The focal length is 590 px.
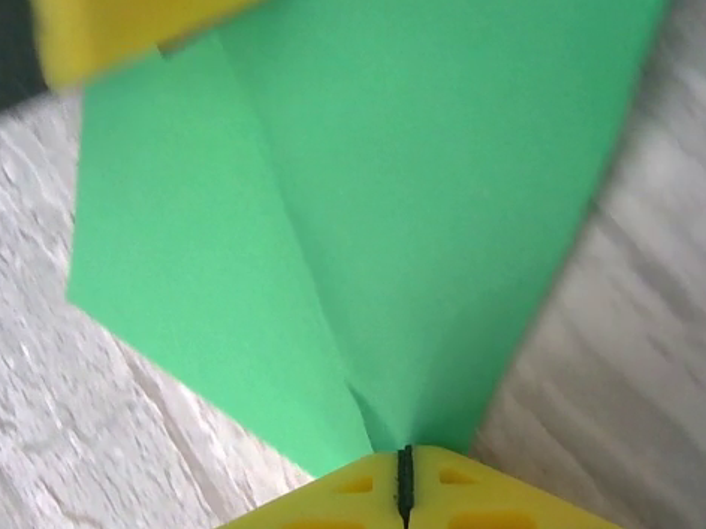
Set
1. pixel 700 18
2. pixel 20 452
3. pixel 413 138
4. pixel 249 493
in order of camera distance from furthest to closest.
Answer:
pixel 20 452 > pixel 249 493 > pixel 413 138 > pixel 700 18

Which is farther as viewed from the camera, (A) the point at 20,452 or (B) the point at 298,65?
(A) the point at 20,452

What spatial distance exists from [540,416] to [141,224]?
8.4 cm

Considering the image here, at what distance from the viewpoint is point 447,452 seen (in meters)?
0.089

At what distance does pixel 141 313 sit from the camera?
125mm

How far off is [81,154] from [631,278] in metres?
0.108

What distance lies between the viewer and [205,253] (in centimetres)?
11.1

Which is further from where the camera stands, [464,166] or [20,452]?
[20,452]

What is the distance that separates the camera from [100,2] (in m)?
0.063

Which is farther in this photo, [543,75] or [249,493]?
[249,493]

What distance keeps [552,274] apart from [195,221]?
0.066 metres

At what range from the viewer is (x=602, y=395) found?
0.251 feet

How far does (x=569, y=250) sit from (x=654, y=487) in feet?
0.112

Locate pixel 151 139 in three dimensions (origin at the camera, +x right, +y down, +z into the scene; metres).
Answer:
(-0.037, -0.023, 0.112)

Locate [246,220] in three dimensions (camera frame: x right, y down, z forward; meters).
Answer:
(-0.018, -0.008, 0.104)

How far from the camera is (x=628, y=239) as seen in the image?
70mm

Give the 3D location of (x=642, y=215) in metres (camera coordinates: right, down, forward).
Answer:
(0.035, -0.006, 0.069)

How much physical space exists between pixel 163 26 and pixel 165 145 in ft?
0.142

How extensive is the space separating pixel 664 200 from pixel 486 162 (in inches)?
0.90

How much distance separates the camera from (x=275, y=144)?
96 mm

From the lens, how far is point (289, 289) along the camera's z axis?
102 millimetres

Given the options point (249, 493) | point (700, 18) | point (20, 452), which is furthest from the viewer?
point (20, 452)

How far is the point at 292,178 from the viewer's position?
9.6 cm
